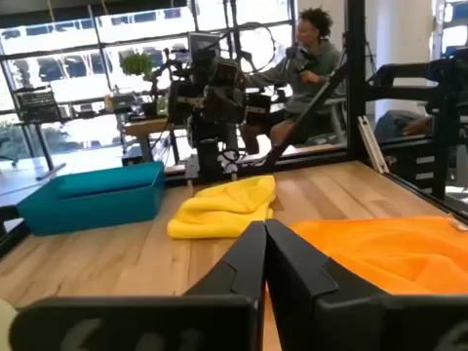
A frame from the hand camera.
Operator: how much do we shift the wrist sideways to center the fingers on the orange towel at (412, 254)
A) right 20.0 centimetres B) left 20.0 centimetres
Robot: A) right 20.0 centimetres
Operator: Estimate how far the cloth at (215, 214) sits to the left or right of the gripper tips.
A) right 4.0 centimetres B) left 4.0 centimetres
Robot: B) left 4.0 centimetres
Operator: vertical offset of the orange towel from the tool axis in the gripper's frame?
A) down 15.4 centimetres B) up 15.4 centimetres
Robot: A) down 15.4 centimetres
Operator: How far forward of the tool tip is the cloth at (215, 214), along the tool axis?
A) 381.2 centimetres B) 82.3 centimetres C) 177.2 centimetres D) 38.3 centimetres
Robot: D) 38.3 centimetres
Operator: How far should I advance the hand so its fingertips are level with the orange towel?
A) 47.1 centimetres B) 21.9 centimetres
Robot: B) 21.9 centimetres
